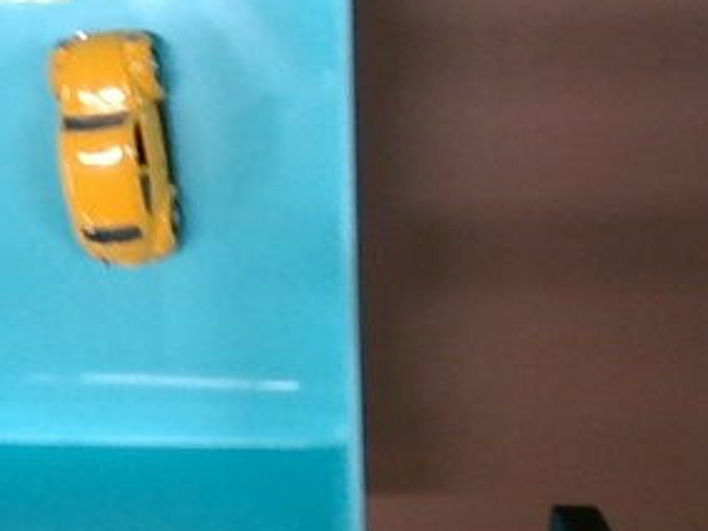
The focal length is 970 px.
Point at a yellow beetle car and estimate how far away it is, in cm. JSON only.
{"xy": [123, 203], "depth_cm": 42.5}
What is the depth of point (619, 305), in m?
0.447
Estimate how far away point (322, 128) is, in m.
0.443
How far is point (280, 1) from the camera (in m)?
0.432
